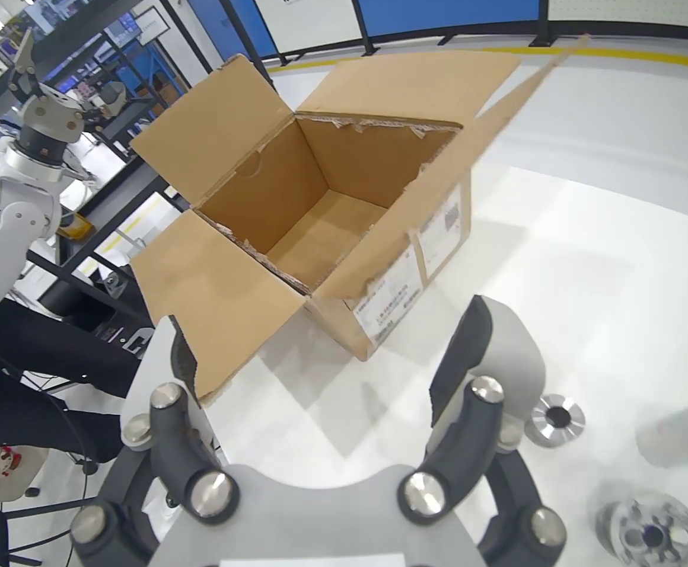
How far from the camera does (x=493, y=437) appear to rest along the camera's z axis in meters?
0.069

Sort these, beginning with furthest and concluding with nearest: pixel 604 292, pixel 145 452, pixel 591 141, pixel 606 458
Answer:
1. pixel 591 141
2. pixel 604 292
3. pixel 606 458
4. pixel 145 452

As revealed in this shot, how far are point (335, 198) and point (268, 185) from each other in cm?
12.7

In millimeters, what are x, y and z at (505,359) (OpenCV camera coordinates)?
(45, 22, 82)

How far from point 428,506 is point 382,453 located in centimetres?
28.6

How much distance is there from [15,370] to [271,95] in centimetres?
92.1

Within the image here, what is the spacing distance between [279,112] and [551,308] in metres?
0.479

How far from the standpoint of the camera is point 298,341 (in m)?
0.416

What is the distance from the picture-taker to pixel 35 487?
49.12 inches

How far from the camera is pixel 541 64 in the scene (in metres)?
1.628

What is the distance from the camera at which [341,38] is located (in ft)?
8.533

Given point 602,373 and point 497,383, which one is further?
point 602,373

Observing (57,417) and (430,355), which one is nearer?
(430,355)

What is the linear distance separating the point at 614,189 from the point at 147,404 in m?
1.527

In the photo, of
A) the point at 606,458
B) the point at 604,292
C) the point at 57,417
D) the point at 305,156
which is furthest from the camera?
the point at 57,417

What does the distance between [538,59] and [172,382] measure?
2.448 m

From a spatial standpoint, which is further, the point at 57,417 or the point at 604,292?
the point at 57,417

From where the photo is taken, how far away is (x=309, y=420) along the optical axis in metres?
0.349

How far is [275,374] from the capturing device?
1.314ft

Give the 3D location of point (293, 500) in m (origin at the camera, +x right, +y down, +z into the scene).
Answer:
(-0.010, 0.044, 0.056)

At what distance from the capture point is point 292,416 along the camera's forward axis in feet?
1.180

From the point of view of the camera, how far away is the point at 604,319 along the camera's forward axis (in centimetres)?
29.0

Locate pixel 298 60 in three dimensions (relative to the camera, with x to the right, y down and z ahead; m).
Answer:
(-0.521, -2.484, 3.089)
